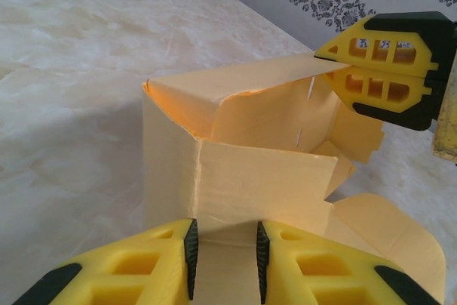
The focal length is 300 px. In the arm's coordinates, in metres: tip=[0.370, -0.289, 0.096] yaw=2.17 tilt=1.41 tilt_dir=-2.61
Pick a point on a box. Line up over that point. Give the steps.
Box: at (245, 161)
Spot straight below the gripper: (227, 234)
Offset right in the image ≈ -0.006 m, after correcting for the viewing angle (in raw pixels, the point is right of the landing spot)
Offset up in the image ≈ 0.007 m
Image right, in the arm's axes = (cos(yaw), sin(yaw)) = (cos(2.17), sin(2.17)) = (-0.564, 0.826)
Image up, in the arm's axes = (-sin(yaw), cos(yaw)) = (-0.826, -0.564)
Move = offset right · image right + offset up · image up = -0.006 · (-0.564, 0.826) + 0.007 · (-0.826, -0.564) = (-0.002, -0.009) m
Goal = tip + move = (0.370, -0.289) + (-0.002, -0.009) = (0.368, -0.298) m
Length of the move = √((-0.002)² + (-0.009)²) = 0.009 m
Lined up before moving (within 0.02 m)? 0.009 < 0.02, so yes
